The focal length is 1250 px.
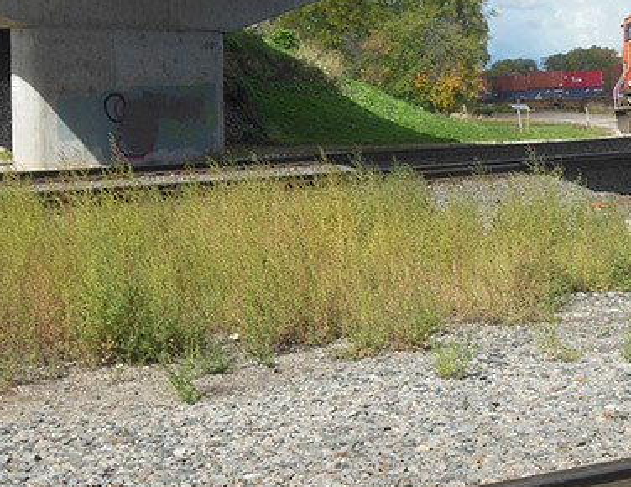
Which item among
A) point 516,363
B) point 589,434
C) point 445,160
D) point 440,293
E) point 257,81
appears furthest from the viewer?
point 257,81

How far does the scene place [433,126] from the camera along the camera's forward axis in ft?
135

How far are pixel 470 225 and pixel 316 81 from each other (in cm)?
3119

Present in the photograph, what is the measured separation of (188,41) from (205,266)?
2221 cm

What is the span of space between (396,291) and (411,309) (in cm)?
48

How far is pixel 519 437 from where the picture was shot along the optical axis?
606 centimetres

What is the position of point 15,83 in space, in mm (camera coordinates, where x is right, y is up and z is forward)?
(-6723, 3623, 28587)

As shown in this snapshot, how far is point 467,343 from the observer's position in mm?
8007

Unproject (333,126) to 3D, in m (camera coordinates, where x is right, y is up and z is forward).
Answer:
(0.55, 3.56, 38.03)

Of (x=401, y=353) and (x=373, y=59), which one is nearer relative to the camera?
(x=401, y=353)

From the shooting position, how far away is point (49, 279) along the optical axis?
883cm

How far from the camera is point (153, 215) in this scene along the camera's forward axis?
33.5ft

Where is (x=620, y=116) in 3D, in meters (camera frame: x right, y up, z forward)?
(9.16, 3.81, 36.92)

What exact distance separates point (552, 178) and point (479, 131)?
1144 inches

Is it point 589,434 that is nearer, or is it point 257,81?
point 589,434

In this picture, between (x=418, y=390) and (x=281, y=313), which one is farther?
(x=281, y=313)

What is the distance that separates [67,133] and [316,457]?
23686mm

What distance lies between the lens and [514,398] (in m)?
6.88

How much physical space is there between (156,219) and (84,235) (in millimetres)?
811

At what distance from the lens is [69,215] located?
995 centimetres

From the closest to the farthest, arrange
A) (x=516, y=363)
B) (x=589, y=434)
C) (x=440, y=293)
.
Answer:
1. (x=589, y=434)
2. (x=516, y=363)
3. (x=440, y=293)

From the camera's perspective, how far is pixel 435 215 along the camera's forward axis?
38.2 feet

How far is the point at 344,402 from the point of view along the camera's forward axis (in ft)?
22.7
